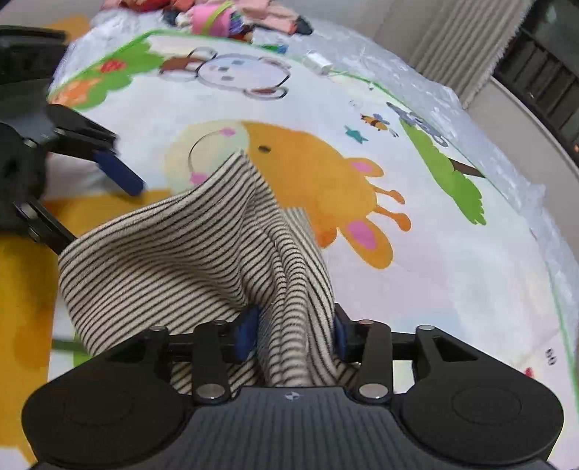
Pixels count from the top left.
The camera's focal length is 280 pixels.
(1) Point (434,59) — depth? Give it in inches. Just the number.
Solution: 62
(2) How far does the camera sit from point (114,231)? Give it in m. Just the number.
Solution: 0.11
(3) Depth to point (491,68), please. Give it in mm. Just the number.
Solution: 1269
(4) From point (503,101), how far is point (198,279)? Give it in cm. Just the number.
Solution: 220
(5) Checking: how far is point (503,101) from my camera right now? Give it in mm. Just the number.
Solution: 1334
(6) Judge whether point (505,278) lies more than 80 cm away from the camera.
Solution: No.
